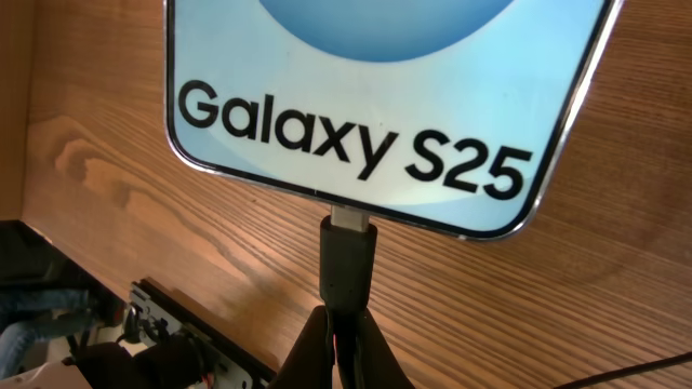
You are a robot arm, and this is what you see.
how far away is the spot at pixel (x=137, y=165) from the camera in this shot
Tell me briefly. Answer: Roughly 0.504 m from the viewpoint.
Nearer to camera: the spot at pixel (x=544, y=320), or the spot at pixel (x=208, y=305)? Tell me briefly. Answer: That would be the spot at pixel (x=544, y=320).
Does the spot at pixel (x=63, y=166) or the spot at pixel (x=495, y=371) sit farther from the camera? Tell me briefly. Answer: It would be the spot at pixel (x=63, y=166).
Can you tell how far the spot at pixel (x=38, y=75) is from the camera? Tell me briefly. Answer: Looks like 0.624 m.
At what distance from the camera does the spot at pixel (x=441, y=200) appear? Tell me briefly. Answer: Roughly 0.059 m.
